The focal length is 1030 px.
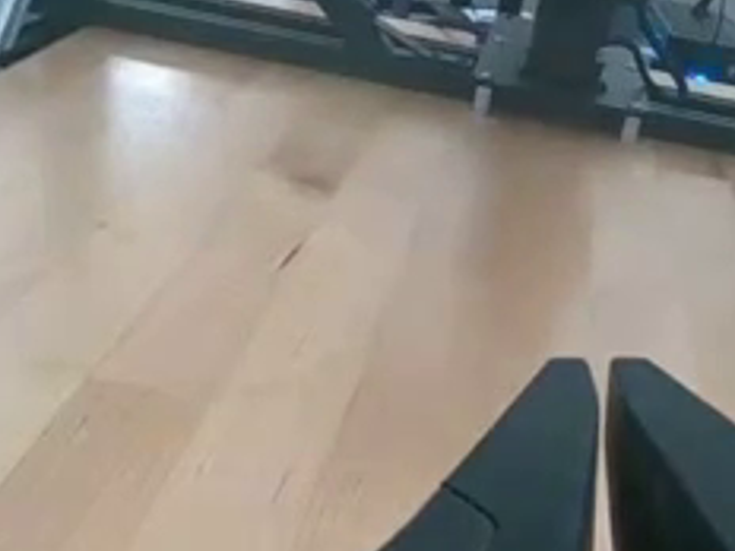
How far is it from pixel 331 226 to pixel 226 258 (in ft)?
0.22

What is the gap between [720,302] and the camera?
1.673ft

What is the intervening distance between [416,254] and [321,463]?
175 millimetres

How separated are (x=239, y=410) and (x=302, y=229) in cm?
15.8

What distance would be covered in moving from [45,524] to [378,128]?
0.40 metres

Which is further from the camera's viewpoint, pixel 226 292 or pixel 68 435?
pixel 226 292

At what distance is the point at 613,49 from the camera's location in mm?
770

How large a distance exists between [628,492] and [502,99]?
0.66 m

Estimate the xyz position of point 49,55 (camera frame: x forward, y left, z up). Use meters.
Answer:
(0.709, 0.207, 0.145)

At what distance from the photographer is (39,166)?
548mm

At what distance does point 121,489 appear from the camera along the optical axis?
339mm

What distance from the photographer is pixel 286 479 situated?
0.35 meters

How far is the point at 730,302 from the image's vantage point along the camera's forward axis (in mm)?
511

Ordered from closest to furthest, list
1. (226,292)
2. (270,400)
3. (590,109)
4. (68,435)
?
(68,435), (270,400), (226,292), (590,109)

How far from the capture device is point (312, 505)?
0.34 m

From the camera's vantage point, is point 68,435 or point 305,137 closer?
point 68,435

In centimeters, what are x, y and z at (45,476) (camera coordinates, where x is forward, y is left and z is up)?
(34.0, 10.0, -6.3)

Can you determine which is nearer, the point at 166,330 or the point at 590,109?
the point at 166,330

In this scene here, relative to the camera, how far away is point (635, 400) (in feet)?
0.31

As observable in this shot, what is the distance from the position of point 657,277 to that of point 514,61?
0.28 meters

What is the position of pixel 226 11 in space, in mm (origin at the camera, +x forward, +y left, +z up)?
(795, 104, 199)

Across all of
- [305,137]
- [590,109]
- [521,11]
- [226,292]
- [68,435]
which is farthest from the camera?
[521,11]

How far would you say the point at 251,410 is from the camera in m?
0.38
